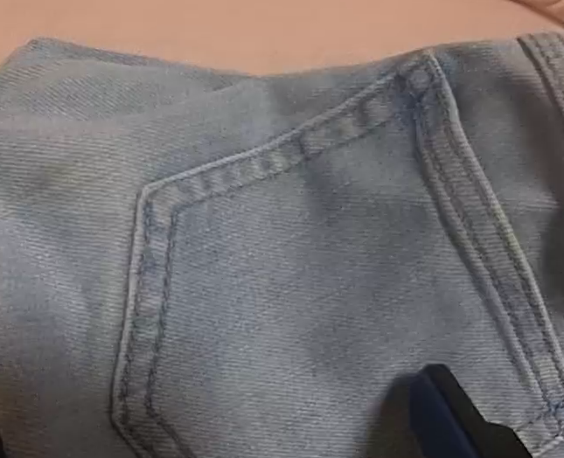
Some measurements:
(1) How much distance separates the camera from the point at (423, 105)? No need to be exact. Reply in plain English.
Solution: I'd say 13 cm.
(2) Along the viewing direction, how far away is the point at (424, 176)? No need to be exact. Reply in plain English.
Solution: 13 cm or so.
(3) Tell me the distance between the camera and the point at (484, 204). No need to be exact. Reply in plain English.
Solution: Depth: 12 cm.
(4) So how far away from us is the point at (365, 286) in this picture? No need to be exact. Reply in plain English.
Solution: Maybe 12 cm.
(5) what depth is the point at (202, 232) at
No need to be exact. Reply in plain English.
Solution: Estimated at 12 cm.
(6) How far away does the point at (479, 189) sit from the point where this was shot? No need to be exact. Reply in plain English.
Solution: The depth is 12 cm.
